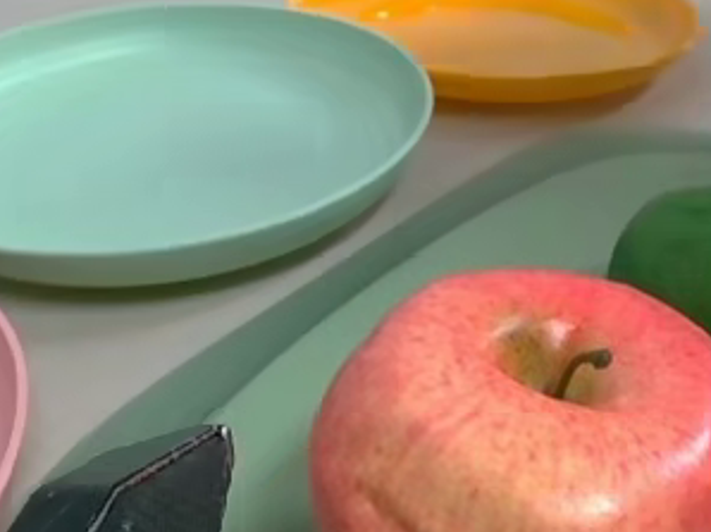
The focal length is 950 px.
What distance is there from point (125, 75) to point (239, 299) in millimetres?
175

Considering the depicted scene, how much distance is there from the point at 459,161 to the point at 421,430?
9.00 inches

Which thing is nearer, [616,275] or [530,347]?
[530,347]

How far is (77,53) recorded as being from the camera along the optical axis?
1.409ft

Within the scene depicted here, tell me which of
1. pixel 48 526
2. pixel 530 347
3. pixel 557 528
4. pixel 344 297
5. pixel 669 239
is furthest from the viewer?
pixel 344 297

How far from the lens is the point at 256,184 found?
34.2 cm

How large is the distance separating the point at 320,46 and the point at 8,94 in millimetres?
127

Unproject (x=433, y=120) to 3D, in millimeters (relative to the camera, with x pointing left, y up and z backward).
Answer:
(-32, 59, -390)

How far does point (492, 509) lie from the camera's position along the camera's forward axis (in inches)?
5.17

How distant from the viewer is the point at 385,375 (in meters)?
0.148

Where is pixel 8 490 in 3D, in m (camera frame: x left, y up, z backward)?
(0.076, -0.050, -0.212)

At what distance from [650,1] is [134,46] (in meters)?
0.243

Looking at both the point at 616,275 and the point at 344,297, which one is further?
the point at 344,297

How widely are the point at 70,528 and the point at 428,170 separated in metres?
0.289

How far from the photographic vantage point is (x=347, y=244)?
0.307 m

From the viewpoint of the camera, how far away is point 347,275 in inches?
11.40

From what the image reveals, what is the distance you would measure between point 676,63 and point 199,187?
0.237 m

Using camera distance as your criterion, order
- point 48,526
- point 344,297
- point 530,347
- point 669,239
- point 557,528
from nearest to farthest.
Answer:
point 48,526 → point 557,528 → point 530,347 → point 669,239 → point 344,297

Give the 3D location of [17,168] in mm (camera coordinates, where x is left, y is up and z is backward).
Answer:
(119, 34, -355)

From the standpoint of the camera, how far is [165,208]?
1.082 ft

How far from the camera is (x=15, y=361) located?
23.5 cm

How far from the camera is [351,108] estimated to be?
382 mm

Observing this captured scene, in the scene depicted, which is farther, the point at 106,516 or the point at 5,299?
the point at 5,299
